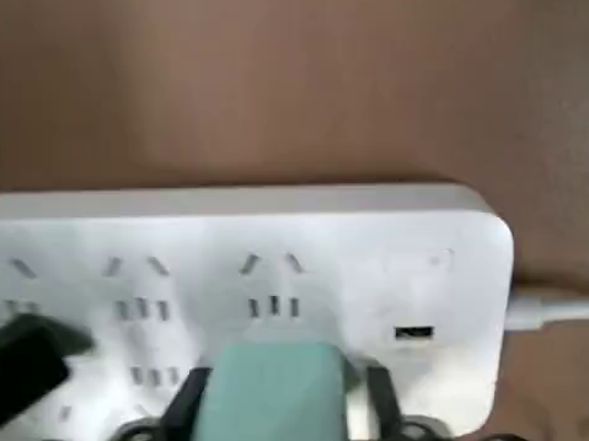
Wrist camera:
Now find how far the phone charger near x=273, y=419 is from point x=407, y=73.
About 4.3 inches.
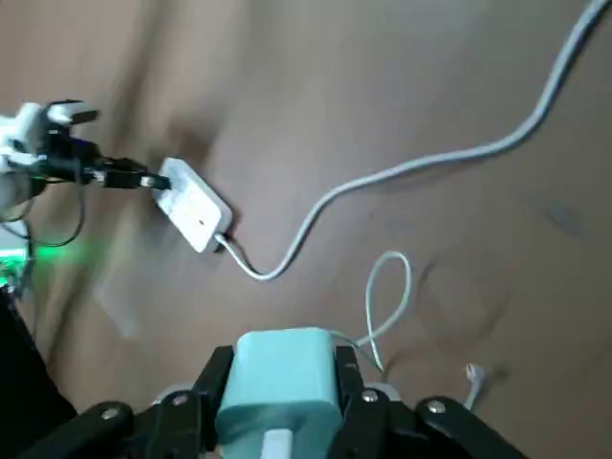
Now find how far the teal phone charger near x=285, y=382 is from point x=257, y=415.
About 0.5 inches.
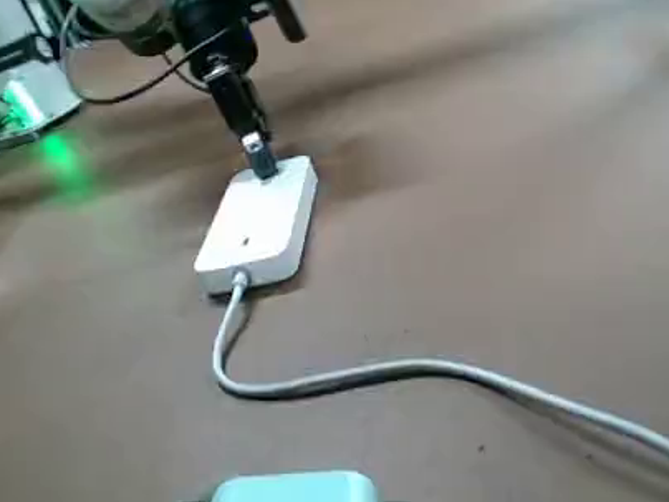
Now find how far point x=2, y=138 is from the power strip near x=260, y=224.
About 31.9 inches.
